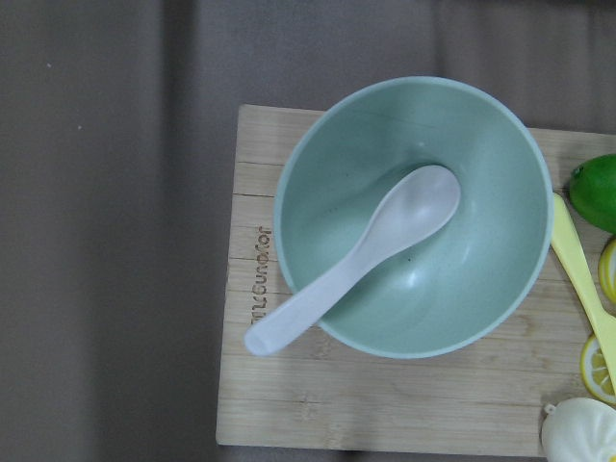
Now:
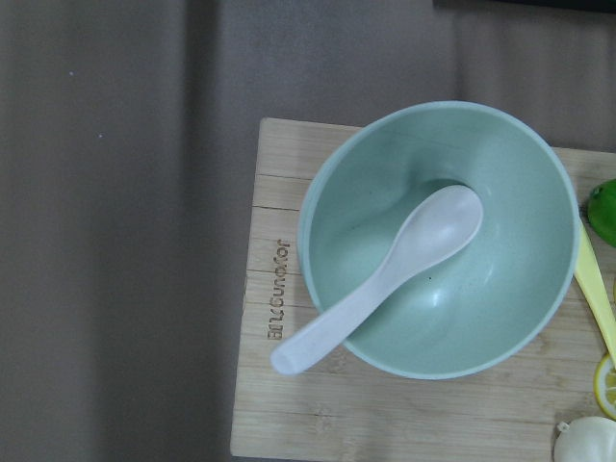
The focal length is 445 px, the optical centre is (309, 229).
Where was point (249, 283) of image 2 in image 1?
[231, 271]
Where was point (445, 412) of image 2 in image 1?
[431, 396]
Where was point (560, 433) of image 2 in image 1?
[547, 415]
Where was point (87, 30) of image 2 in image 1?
[63, 21]
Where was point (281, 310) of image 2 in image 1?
[264, 297]
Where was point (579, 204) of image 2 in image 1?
[559, 184]
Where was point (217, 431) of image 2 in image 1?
[202, 421]
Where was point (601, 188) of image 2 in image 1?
[581, 167]
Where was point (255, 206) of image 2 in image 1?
[235, 194]
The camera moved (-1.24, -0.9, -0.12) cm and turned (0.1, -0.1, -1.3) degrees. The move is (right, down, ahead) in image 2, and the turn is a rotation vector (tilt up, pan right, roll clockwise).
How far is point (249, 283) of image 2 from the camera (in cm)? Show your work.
Match in image 1: (231, 271)
Lens distortion: small
Corrected for the turn = (231, 271) rotated by (-0.1, 0.1, 1.3) degrees = (231, 270)
Parallax in x = 231 − 249 = -18 px
Pixels from centre = 231 − 309 = -78 px
Depth = (focal length × move right − pixels from centre × move ahead) / parallax = (445 × (-1.24) − (-78) × (-0.12)) / (-18) = (-551.8 − 9.36) / (-18) = -561.16 / (-18) = 31.2 cm
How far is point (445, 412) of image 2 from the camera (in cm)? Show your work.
Match in image 1: (431, 396)
Lens distortion: small
Corrected for the turn = (431, 396) rotated by (-0.1, 0.1, 1.3) degrees = (428, 400)
Parallax in x = 428 − 445 = -17 px
Pixels from centre = 428 − 309 = 119 px
Depth = (focal length × move right − pixels from centre × move ahead) / parallax = (445 × (-1.24) − 119 × (-0.12)) / (-17) = (-551.8 − (-14.28)) / (-17) = -537.52 / (-17) = 31.6 cm
